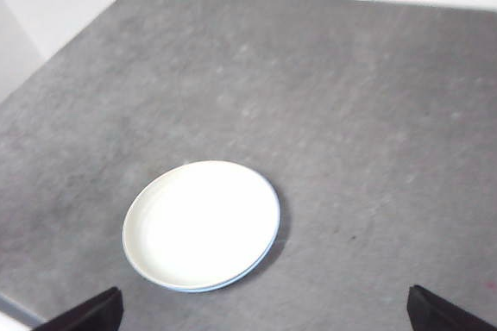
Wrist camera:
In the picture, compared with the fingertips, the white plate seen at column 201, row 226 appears higher.
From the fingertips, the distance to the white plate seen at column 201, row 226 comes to 42 cm.
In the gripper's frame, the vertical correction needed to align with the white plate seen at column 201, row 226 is 15 cm down.
